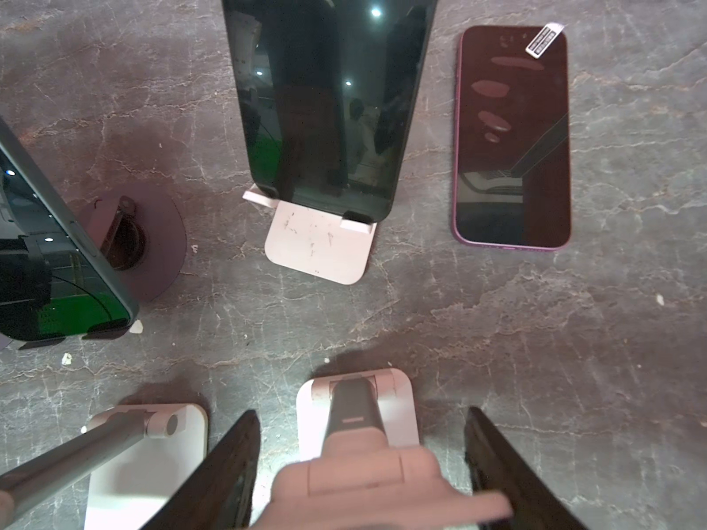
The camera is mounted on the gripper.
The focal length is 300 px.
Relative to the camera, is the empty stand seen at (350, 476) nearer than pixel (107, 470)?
Yes
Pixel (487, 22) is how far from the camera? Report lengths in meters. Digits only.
0.220
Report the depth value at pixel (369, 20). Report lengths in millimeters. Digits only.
92
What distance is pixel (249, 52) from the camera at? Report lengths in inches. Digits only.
4.3
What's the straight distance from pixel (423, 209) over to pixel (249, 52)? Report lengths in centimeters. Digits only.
12.9
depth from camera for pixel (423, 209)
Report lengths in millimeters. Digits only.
197
